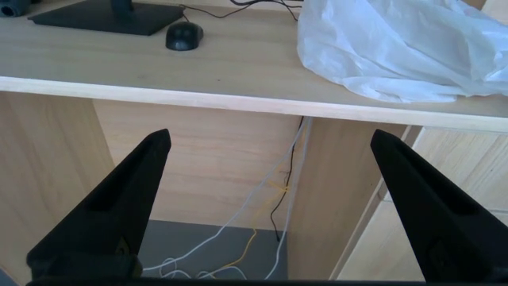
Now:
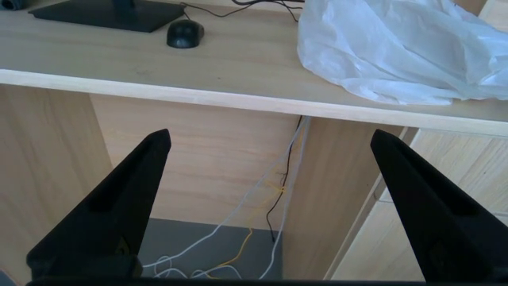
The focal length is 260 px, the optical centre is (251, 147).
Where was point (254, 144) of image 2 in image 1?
[256, 144]
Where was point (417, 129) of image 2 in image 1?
[420, 127]
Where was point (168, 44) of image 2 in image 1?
[167, 46]
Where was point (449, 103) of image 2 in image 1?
[453, 100]
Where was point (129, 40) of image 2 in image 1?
[128, 43]
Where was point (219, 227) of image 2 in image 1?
[223, 228]
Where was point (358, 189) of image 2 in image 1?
[362, 188]
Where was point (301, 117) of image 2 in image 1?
[302, 118]
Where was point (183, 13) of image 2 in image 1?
[182, 15]
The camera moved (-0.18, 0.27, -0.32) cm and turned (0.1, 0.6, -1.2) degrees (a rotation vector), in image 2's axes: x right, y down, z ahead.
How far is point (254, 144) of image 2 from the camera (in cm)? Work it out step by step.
Same point in image 1: (256, 144)
Lens distortion: small
Corrected for the turn = (256, 144) rotated by (-0.1, -0.6, 1.2) degrees = (253, 145)
Parallax in x = 253 − 254 = -1 px, too small to triangulate
Estimated depth ≈ 88.7 cm
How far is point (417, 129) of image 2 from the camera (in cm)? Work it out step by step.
Same point in image 1: (420, 127)
Lens distortion: small
Corrected for the turn = (420, 127) rotated by (-0.1, -0.6, 1.2) degrees = (417, 131)
Parallax in y = 131 − 129 = 2 px, too small to triangulate
Estimated depth ≈ 31.0 cm
